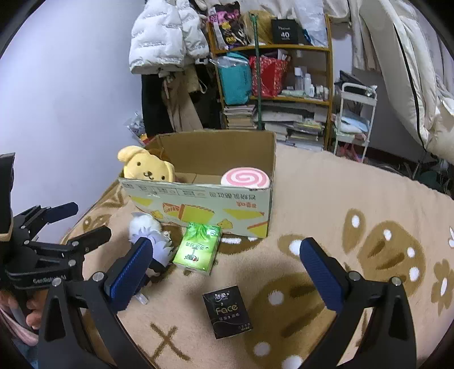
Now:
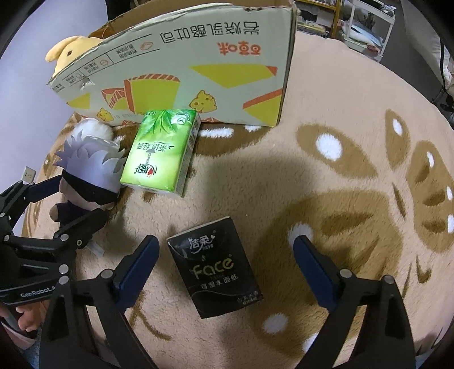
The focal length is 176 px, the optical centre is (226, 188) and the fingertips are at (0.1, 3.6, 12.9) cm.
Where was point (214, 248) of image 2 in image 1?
[228, 299]
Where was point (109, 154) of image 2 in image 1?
[166, 244]
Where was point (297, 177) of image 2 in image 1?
[275, 266]
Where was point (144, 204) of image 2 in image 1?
[183, 277]
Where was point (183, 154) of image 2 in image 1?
[213, 252]
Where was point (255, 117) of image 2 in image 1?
[254, 233]
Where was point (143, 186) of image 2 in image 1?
[189, 266]
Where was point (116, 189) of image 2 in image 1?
[165, 264]
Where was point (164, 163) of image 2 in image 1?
[203, 256]
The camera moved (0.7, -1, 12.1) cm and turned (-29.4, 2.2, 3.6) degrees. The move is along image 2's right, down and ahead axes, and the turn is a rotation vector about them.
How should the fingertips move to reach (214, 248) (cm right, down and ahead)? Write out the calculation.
Match in image 1: (228, 299)
Lens distortion: too large to triangulate
Depth by eye ≈ 10.6 cm
Right of the camera ≈ -0.7 cm
Down from the camera ≈ 3.8 cm
From the fingertips = (right, down, depth) - fingertips = (-0.7, 3.8, 10.6) - (0.1, 3.6, 12.9) = (-0.8, 0.2, -2.3) cm
Would closing now pinch that exact spot? yes
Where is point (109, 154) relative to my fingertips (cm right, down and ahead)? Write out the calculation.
Match in image 1: (166, 244)
Lens distortion: too large to triangulate
Depth by eye ≈ 12.9 cm
Right of the camera ≈ -10.4 cm
Down from the camera ≈ -3.0 cm
From the fingertips = (right, down, depth) - fingertips = (-10.4, -3.0, 12.9) - (0.1, 3.6, 12.9) = (-10.5, -6.6, 0.0) cm
Would closing now pinch that exact spot? no
